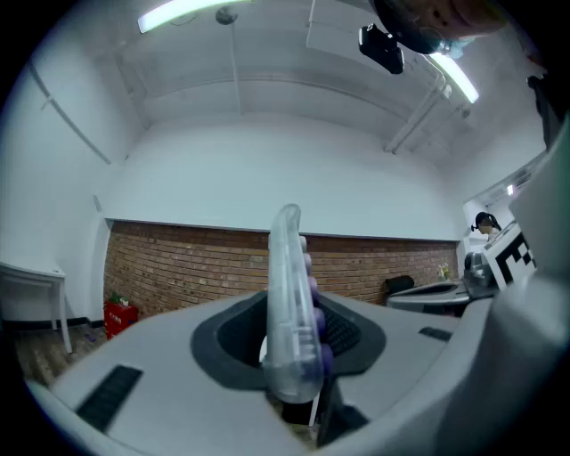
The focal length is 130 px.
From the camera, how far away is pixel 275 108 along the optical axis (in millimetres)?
1412

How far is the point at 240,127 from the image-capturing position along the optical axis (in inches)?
52.40

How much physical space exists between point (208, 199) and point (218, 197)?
0.090 meters

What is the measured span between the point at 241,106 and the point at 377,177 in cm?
189.9

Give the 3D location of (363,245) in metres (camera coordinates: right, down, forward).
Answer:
(0.791, 0.179, 1.235)

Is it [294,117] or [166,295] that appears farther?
[294,117]

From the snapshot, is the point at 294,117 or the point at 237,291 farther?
the point at 294,117

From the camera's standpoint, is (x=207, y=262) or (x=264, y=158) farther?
(x=264, y=158)

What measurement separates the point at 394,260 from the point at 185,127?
9.940ft

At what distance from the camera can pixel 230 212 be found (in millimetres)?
1040

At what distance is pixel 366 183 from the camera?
1295 mm

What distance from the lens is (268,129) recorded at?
135.8 centimetres

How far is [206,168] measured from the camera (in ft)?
3.714

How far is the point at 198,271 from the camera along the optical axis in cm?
100.5

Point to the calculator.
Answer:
(291, 306)

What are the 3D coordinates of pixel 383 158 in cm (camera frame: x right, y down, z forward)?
(134.6, -95.7, 148.1)

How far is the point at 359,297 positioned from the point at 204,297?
137.3 cm

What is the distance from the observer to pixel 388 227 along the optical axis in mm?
1181
